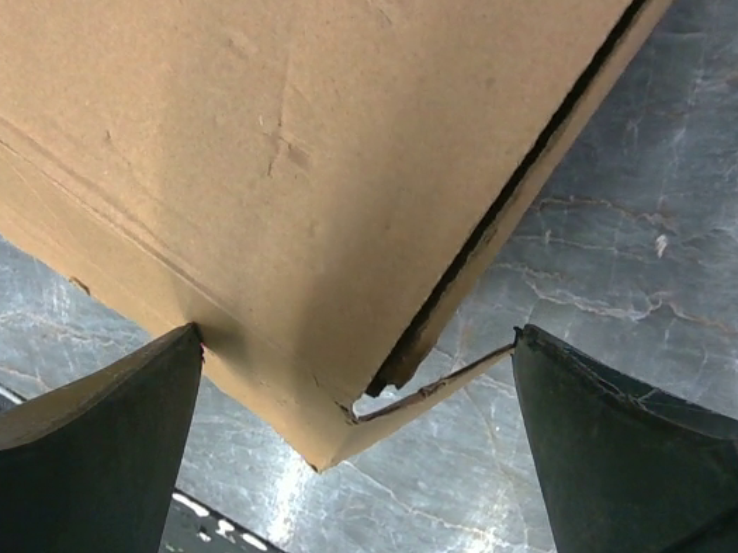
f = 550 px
What is the distance between the surface at column 155, row 292 and the surface at column 495, row 54, measured point to point (cm)? Tell me briefly. Somewhere around 10.7 centimetres.
What is the distance between the surface at column 539, row 386 and the surface at column 522, row 270, measured point to point (cm)? Tell me briefly. Somewhere around 6.0 centimetres.
What is the distance between the surface at column 124, row 528 and the surface at column 567, row 418, measured point to point (cm)? Tell me briefly. Somewhere around 8.8 centimetres.
Along the viewing direction, how far away is the surface at column 567, row 418 (cm)? Tell me briefly. Looks like 11.2 centimetres.
The surface at column 539, row 386 is how far from the camera (cm)? Tell me briefly. Somewhere near 12.8 centimetres.
Work out which of the surface at column 522, row 270 and the surface at column 495, row 54 is closer to the camera. Tell me briefly. Should be the surface at column 495, row 54.
Say the depth of the surface at column 158, row 68. Report lengths in cm. Tell me briefly. Somewhere near 11.9 centimetres.
Does the gap between the lens and the surface at column 124, row 528 exceed 18 centimetres? no
